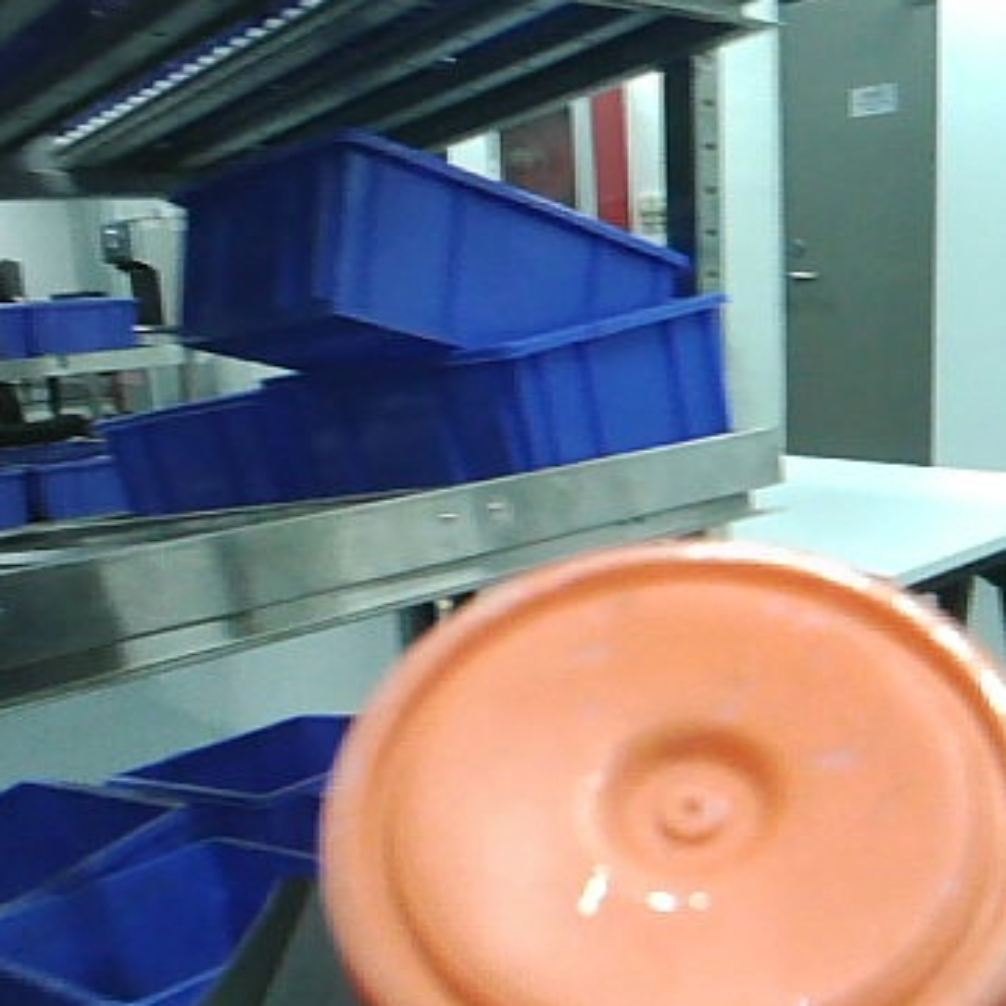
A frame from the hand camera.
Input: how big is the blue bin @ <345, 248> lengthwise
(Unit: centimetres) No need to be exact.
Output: Approx. 40 cm
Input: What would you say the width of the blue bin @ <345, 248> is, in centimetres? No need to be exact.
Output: Approx. 17 cm
